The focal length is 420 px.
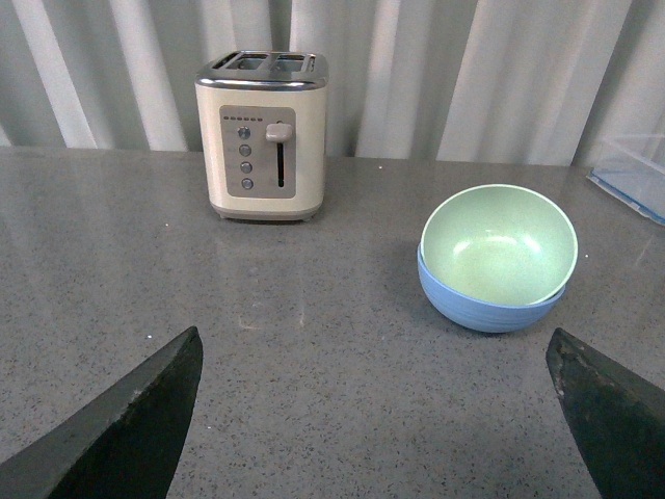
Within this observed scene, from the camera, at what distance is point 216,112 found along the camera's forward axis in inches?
17.98

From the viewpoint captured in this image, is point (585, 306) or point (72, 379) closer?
point (72, 379)

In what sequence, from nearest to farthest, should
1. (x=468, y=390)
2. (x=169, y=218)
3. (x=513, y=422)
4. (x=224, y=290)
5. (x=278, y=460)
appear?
(x=278, y=460), (x=513, y=422), (x=468, y=390), (x=224, y=290), (x=169, y=218)

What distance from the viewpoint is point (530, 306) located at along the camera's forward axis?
0.337 meters

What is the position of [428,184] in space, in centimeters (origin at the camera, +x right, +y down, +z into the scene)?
(15.9, -11.7, 68.5)

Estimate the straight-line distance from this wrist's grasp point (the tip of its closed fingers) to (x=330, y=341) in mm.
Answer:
273

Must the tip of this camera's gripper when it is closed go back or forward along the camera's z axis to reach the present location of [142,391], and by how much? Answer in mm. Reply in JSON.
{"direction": "back", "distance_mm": 27}

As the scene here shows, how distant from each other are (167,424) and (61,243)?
0.500 meters

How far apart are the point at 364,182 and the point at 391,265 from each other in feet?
0.793

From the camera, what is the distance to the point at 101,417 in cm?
6.8

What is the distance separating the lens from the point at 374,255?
49.3 cm

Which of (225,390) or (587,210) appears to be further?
(587,210)

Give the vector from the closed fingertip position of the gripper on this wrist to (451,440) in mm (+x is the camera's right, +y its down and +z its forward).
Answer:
(75, 109, 190)

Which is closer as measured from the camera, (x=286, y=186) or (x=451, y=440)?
(x=451, y=440)

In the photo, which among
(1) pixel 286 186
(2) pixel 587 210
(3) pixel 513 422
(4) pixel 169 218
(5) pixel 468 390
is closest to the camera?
(3) pixel 513 422

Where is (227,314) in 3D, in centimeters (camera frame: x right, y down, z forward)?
(-10.0, 5.6, 39.4)

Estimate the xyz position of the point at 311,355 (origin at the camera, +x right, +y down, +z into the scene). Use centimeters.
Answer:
(-1.8, 8.5, 35.5)

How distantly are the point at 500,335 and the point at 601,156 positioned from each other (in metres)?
0.525

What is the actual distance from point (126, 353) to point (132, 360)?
0.010m

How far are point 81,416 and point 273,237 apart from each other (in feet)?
1.480

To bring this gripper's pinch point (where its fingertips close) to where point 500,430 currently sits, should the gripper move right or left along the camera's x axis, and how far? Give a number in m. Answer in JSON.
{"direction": "right", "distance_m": 0.113}

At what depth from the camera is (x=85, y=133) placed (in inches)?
29.48

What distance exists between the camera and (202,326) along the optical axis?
37.9cm

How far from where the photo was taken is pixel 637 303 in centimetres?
43.4

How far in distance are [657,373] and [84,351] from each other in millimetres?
488

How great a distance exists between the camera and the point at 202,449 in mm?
278

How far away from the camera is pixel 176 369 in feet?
0.276
